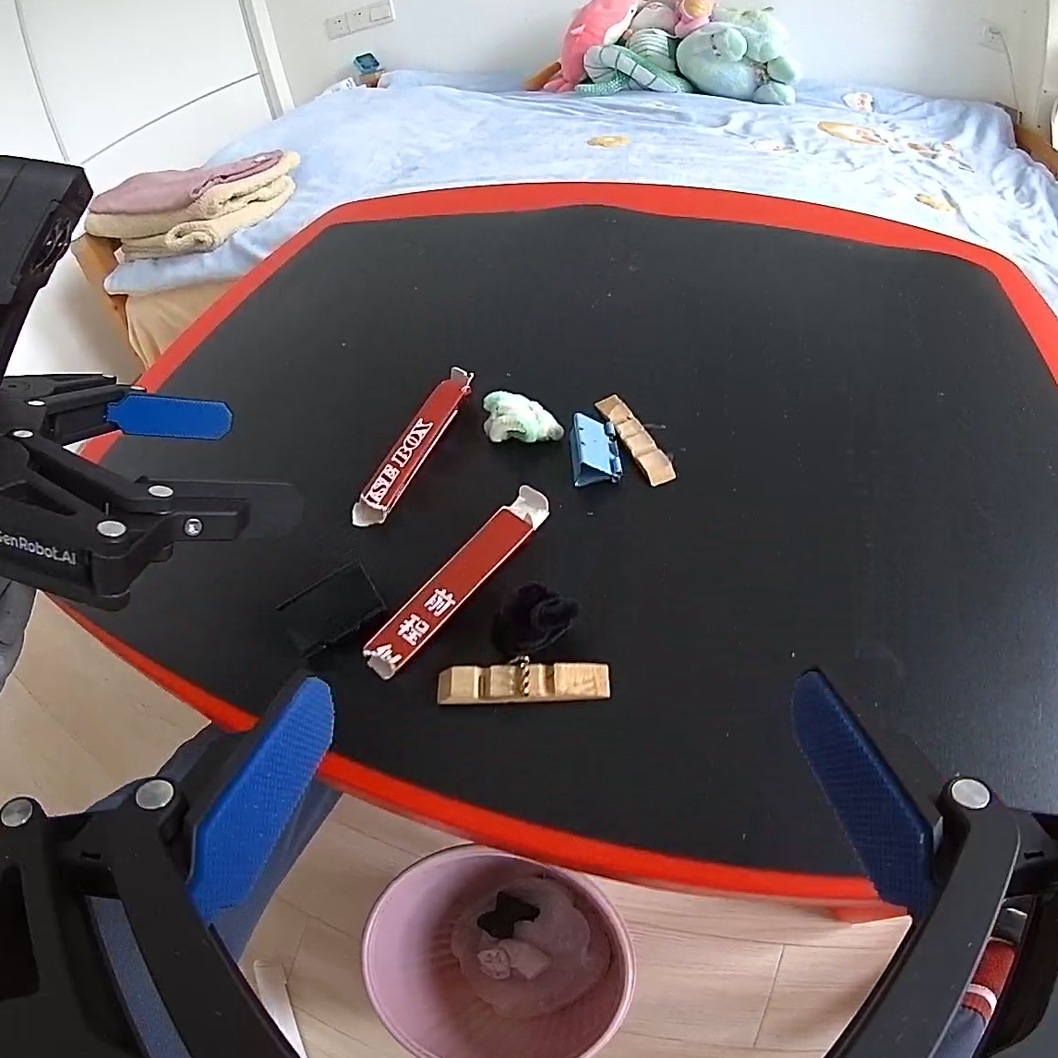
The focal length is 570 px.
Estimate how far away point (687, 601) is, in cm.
20.5
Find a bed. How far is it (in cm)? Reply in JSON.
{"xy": [743, 150], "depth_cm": 71.7}
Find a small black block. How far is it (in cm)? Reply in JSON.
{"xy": [331, 607], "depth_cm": 20.8}
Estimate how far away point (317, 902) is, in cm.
52.6
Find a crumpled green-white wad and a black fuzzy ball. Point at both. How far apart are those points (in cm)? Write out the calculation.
Crumpled green-white wad: pixel (518, 417), depth ≈ 25.3 cm
Black fuzzy ball: pixel (537, 622), depth ≈ 18.2 cm
Difference in the image plane ≈ 8.0 cm
Depth difference = 25.3 − 18.2 = 7.1 cm
Straight-line distance = √(difference in the image plane² + depth difference²) = √(8.0² + 7.1²) = 10.7 cm
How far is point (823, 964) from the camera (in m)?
0.42
